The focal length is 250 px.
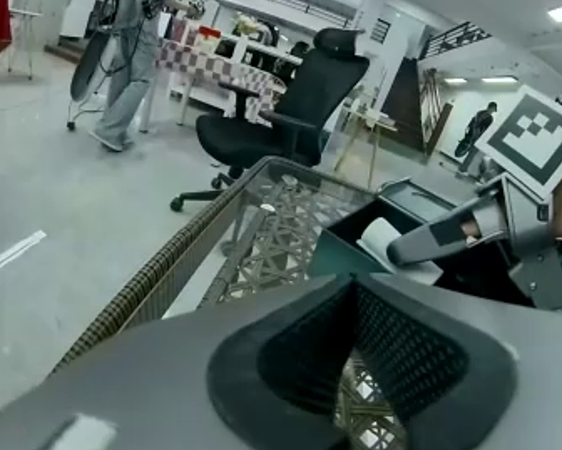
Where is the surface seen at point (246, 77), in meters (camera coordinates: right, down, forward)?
(-0.283, -0.980, 1.573)

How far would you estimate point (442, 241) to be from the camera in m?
0.170

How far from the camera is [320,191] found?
1.544ft

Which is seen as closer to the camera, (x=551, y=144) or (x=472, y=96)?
(x=551, y=144)

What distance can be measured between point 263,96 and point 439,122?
12.370 feet

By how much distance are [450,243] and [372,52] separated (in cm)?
546.3

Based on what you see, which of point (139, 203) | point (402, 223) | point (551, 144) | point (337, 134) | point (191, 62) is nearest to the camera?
point (551, 144)

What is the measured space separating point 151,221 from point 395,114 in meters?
4.680

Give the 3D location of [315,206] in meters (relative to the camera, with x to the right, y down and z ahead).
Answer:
(0.056, -0.030, 0.421)

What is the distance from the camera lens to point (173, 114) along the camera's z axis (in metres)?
2.518

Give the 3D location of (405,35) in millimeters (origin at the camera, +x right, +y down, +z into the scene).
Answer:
(2310, -3712, 3607)

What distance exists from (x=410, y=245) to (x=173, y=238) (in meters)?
0.210

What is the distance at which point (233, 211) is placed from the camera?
33.2 cm

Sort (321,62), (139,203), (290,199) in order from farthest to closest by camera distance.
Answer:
1. (139,203)
2. (321,62)
3. (290,199)

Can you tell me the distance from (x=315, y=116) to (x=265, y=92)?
1081 mm

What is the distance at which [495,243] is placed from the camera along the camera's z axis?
0.155 metres

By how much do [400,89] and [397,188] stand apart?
510.9 centimetres

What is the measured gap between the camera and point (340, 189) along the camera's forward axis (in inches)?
19.49

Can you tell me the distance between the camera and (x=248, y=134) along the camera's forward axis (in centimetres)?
113.4

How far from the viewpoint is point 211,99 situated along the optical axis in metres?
2.789

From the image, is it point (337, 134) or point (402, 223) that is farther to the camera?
point (337, 134)

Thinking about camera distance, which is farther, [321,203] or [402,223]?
[321,203]

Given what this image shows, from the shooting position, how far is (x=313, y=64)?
119.4cm
